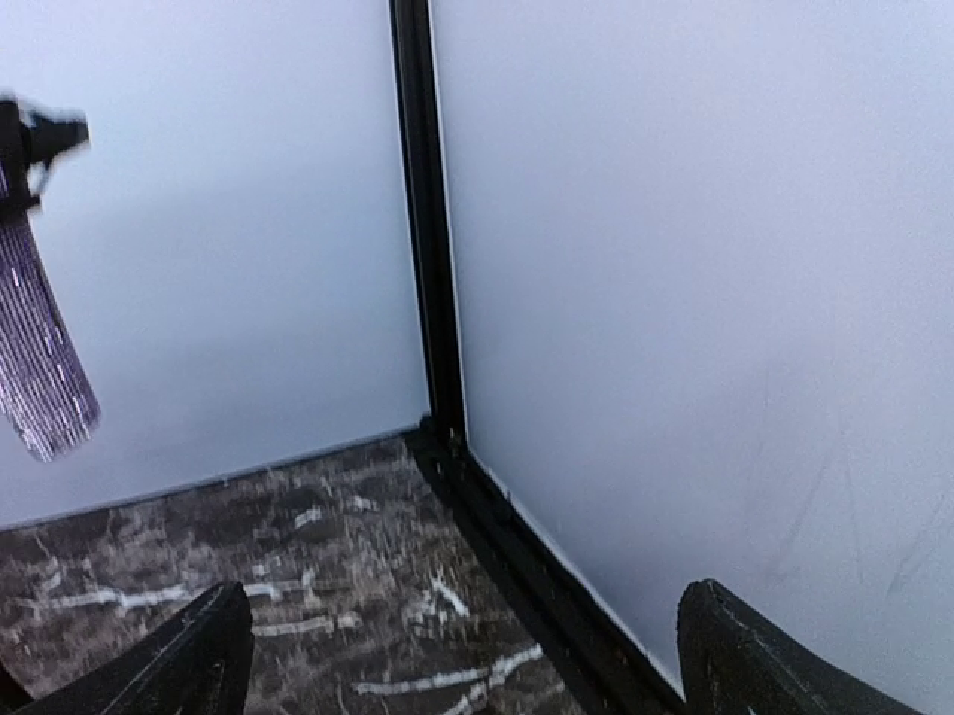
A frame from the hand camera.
Between the claim that the glittery microphone at (38, 359) is further left than the black corner post at (425, 224) and the claim that the black corner post at (425, 224) is further left than the glittery microphone at (38, 359), which is mistaken, the first claim or the second claim?
Options: the first claim | the second claim
=> the second claim
Cropping steadily from the left border, which object starts losing pixels first: the glittery microphone at (38, 359) or the black corner post at (425, 224)?
Options: the black corner post | the glittery microphone
=> the glittery microphone
Which of the black corner post at (425, 224) or the glittery microphone at (38, 359) could the wrist camera touch with a shorter straight move?
Options: the glittery microphone | the black corner post
=> the glittery microphone
In a depth image where larger numbers mean farther from the camera, which would have the larger value, the glittery microphone at (38, 359) or the black corner post at (425, 224)?
Options: the glittery microphone | the black corner post
=> the black corner post
If the photo were read like a map with north at the top, which of the glittery microphone at (38, 359) or the black corner post at (425, 224) would be further south?
Options: the black corner post | the glittery microphone
=> the glittery microphone
